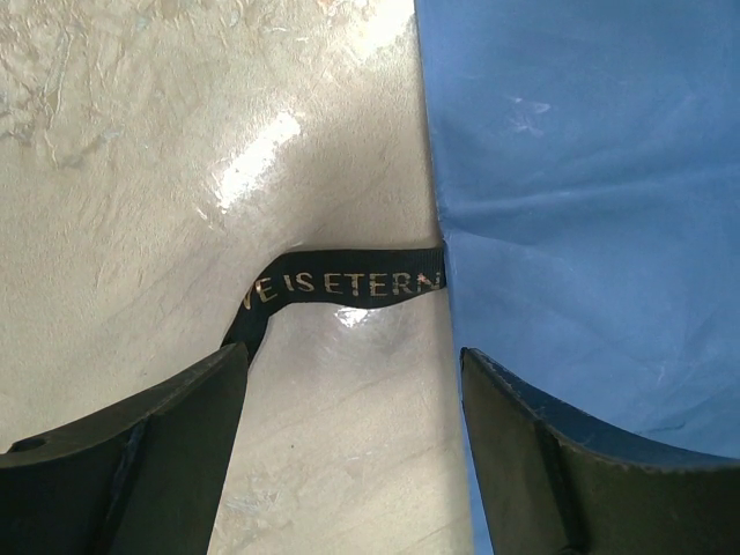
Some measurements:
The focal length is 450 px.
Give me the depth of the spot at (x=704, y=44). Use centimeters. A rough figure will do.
14 centimeters.

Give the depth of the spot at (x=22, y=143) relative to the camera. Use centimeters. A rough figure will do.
16 centimeters.

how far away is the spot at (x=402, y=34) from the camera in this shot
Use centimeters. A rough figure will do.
14 centimeters.

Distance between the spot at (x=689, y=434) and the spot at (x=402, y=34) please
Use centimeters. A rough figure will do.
20 centimeters.

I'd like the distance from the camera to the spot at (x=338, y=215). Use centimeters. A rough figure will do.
17 centimeters.

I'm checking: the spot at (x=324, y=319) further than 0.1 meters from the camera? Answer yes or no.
Yes.

